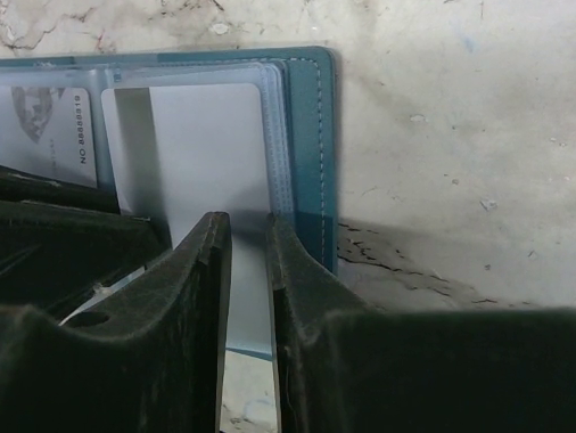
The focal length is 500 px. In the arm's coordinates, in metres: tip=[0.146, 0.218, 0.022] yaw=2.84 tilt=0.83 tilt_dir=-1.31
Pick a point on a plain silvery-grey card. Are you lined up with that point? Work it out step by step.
Plain silvery-grey card: at (186, 137)
Going straight down, the gripper lands at: (255, 220)
Gap right in the picture: about -0.021 m
Gap up in the picture: about 0.025 m
Picture right, in the arm's axes = (cos(yaw), sin(yaw)) = (cos(2.84), sin(2.84)) = (-0.955, 0.297)
Picture up, in the arm's axes = (-sin(yaw), cos(yaw)) = (-0.297, -0.955)
Move = gap right * picture right + gap up * picture up = -0.021 * (-0.955, 0.297) + 0.025 * (-0.297, -0.955) = (0.013, -0.030) m
Goal = tip + move = (0.146, 0.218) + (0.013, -0.030) = (0.159, 0.188) m
Length of the move = sqrt(0.013^2 + (-0.030)^2) = 0.033 m
Lined up (within 0.02 m)? 0.033 >= 0.02, so no
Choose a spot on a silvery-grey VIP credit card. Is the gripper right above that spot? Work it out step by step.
Silvery-grey VIP credit card: at (42, 137)
Going straight down, the gripper lands at: (255, 220)
Gap right in the picture: about -0.091 m
Gap up in the picture: about 0.021 m
Picture right, in the arm's axes = (cos(yaw), sin(yaw)) = (cos(2.84), sin(2.84)) = (-0.955, 0.297)
Picture up, in the arm's axes = (-sin(yaw), cos(yaw)) = (-0.297, -0.955)
Move = gap right * picture right + gap up * picture up = -0.091 * (-0.955, 0.297) + 0.021 * (-0.297, -0.955) = (0.081, -0.047) m
Goal = tip + move = (0.146, 0.218) + (0.081, -0.047) = (0.227, 0.171) m
Length of the move = sqrt(0.081^2 + (-0.047)^2) = 0.094 m
Lined up (within 0.02 m)? 0.094 >= 0.02, so no
